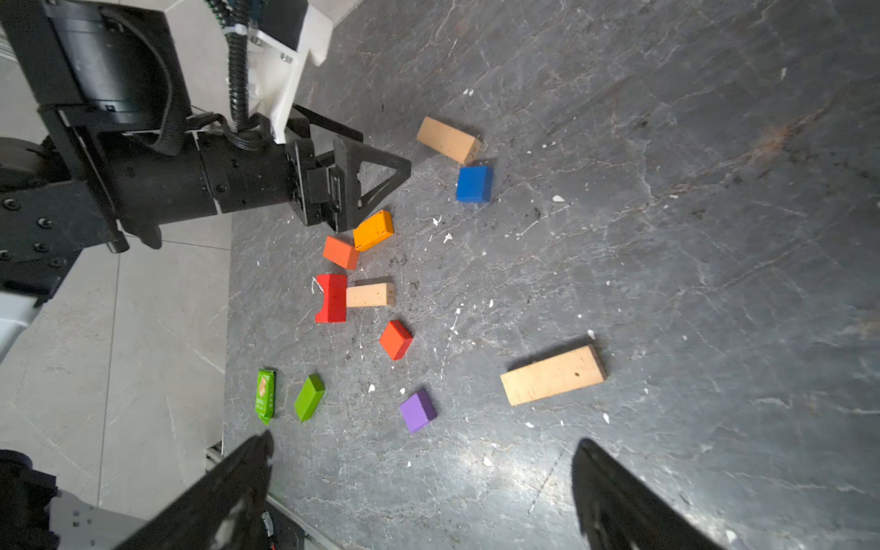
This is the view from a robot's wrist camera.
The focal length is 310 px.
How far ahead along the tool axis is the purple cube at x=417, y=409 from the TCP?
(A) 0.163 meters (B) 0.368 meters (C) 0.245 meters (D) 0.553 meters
(A)
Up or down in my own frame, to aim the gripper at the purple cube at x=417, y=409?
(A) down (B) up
(A)
